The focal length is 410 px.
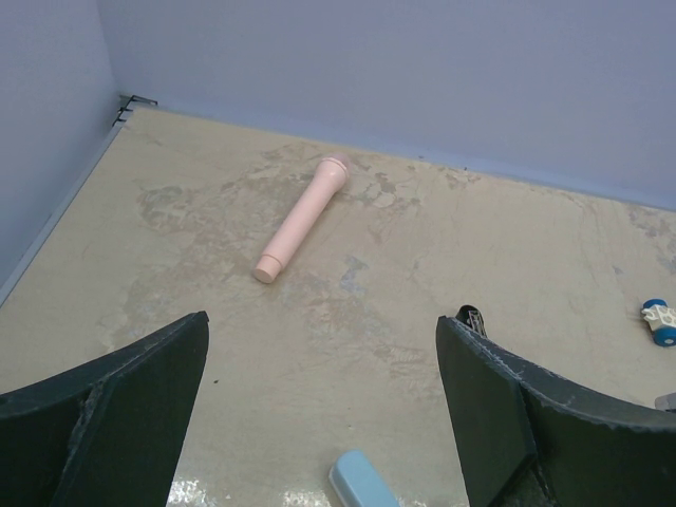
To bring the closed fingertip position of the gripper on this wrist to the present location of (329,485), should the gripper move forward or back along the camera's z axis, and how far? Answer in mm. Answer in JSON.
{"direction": "forward", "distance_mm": 207}

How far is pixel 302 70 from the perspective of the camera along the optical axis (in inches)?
24.35

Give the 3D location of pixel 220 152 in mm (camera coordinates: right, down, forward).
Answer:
(-183, -153, 603)

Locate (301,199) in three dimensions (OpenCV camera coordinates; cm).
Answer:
(-5.6, -7.5, 53.2)

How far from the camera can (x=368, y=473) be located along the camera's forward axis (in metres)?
0.330

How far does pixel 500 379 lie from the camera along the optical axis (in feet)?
0.299

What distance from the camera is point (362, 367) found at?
1.422ft

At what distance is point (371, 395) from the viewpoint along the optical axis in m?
0.415

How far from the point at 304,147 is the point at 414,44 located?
21.9 cm

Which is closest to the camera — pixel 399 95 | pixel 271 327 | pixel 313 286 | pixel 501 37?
pixel 271 327

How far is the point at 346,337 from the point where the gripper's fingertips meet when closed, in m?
0.310

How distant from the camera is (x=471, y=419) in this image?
0.360ft

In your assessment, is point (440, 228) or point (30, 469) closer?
point (30, 469)

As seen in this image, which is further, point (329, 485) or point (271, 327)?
point (271, 327)

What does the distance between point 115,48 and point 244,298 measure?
0.447 m

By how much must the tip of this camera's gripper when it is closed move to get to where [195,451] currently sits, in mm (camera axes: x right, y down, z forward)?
(-119, 142, 202)

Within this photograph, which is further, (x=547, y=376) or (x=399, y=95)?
(x=399, y=95)

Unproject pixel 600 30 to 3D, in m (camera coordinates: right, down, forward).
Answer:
(0.353, -0.313, 0.562)

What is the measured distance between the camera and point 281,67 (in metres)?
0.615

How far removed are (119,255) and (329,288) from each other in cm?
23.8

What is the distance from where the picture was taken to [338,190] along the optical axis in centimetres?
57.4

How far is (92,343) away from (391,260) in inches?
13.60

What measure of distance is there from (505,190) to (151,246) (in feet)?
1.808

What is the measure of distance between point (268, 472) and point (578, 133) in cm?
68.6

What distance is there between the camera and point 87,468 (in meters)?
0.077

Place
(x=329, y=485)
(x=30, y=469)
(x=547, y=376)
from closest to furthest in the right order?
(x=30, y=469) < (x=547, y=376) < (x=329, y=485)

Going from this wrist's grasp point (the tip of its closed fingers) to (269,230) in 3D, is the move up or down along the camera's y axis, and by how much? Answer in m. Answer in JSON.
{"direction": "up", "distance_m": 0.058}
